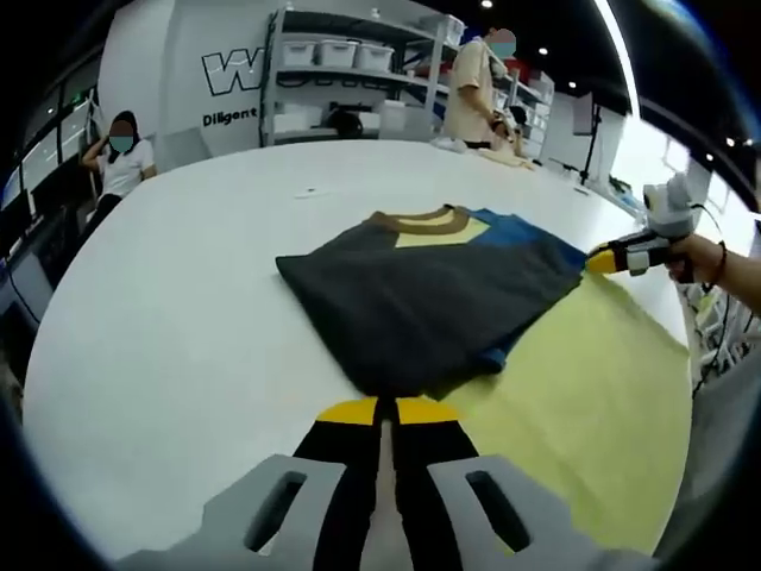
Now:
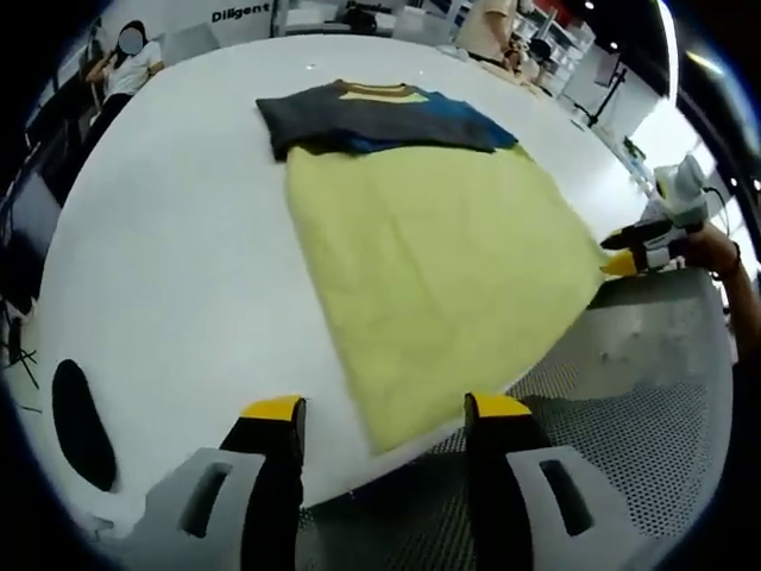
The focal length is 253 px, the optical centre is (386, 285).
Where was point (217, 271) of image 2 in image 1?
out of view
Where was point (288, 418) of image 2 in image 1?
on the gripper
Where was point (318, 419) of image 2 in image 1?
out of view
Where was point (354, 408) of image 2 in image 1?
out of view
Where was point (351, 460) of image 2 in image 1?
out of view
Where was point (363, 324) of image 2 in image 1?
out of view
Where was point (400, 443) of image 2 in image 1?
out of view
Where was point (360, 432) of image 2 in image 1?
out of view
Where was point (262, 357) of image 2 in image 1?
out of view
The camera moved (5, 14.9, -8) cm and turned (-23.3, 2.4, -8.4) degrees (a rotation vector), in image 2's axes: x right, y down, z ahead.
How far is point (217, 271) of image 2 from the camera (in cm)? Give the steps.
Same point in image 1: out of view, so can't triangulate
Depth by eye ≈ 14.0 cm
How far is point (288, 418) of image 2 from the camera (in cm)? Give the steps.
Same point in image 1: it moves with the camera, so can't triangulate
Depth by eye ≈ 8.3 cm
